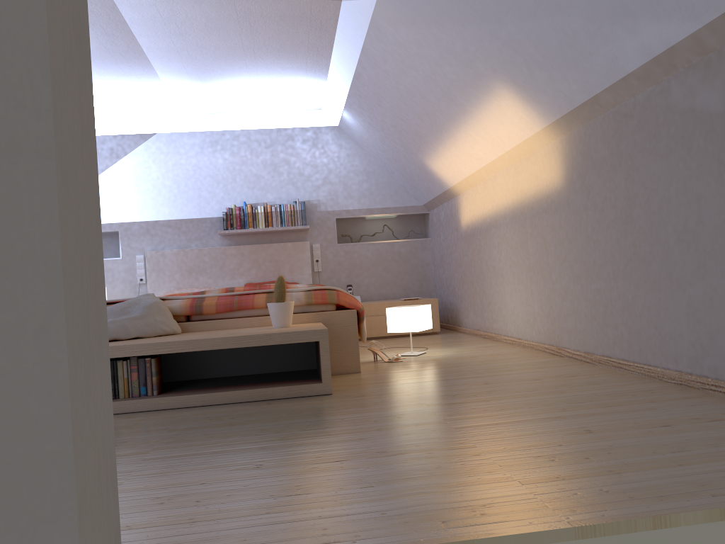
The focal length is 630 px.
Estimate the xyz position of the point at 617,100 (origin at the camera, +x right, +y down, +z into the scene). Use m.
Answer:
(1.17, -0.78, 2.87)

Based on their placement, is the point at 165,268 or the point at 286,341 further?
the point at 165,268

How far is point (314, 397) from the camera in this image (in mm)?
2884

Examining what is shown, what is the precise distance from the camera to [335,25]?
454 centimetres

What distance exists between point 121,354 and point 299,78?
3536 millimetres

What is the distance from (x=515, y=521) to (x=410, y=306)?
3186mm

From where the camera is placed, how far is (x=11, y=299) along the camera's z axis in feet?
3.00

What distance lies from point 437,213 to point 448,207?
0.43 metres

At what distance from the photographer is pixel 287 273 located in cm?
645

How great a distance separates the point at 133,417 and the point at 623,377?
2.15m

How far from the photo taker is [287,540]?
4.10 ft

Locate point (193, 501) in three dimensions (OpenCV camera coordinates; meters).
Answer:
(-0.41, 0.56, 1.53)

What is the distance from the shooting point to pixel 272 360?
3.43 m

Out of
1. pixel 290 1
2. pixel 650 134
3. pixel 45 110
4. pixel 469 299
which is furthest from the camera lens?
pixel 469 299

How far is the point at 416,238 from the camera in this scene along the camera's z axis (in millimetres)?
7034

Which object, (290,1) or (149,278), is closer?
(290,1)

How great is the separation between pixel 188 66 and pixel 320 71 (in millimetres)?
1107

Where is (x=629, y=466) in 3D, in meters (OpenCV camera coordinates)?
(0.66, 0.48, 1.55)

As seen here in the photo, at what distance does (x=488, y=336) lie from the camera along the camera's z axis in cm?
497

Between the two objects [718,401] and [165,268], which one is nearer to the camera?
[718,401]

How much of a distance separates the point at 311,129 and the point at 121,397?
433 cm

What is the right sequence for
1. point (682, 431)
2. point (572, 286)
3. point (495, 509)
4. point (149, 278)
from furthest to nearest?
point (149, 278) > point (572, 286) > point (682, 431) > point (495, 509)

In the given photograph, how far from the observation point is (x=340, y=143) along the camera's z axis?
6.66 m
